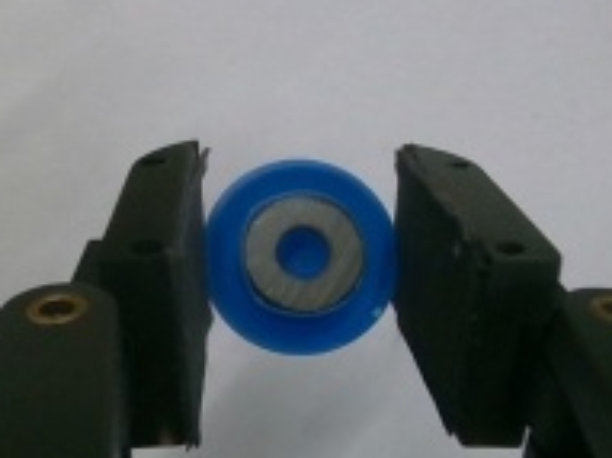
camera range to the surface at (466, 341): 0.085 m
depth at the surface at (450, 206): 0.093 m
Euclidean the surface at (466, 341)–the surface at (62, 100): 0.125 m
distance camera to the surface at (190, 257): 0.089 m
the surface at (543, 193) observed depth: 0.181 m
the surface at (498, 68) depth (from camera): 0.194 m
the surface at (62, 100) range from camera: 0.170 m
